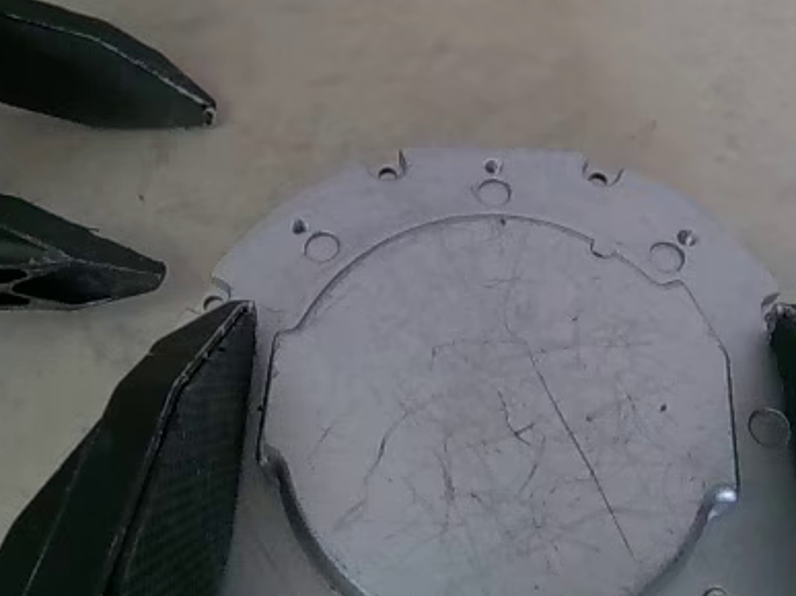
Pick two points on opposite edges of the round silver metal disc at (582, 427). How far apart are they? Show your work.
Actual size ≈ 6.2 cm
Edge pixels: (258, 427), (784, 427)
Size in the image = 784 - 258 = 526 px
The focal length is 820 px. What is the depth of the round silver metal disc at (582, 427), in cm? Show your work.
Distance = focal length × actual size / size in the image = 820 × 6.2 / 526 = 9.7 cm
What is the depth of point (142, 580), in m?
0.065
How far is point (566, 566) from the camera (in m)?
0.085
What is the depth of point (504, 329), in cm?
10.1
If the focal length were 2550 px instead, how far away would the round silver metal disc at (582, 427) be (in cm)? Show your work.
Distance = focal length × actual size / size in the image = 2550 × 6.2 / 526 = 30.1 cm
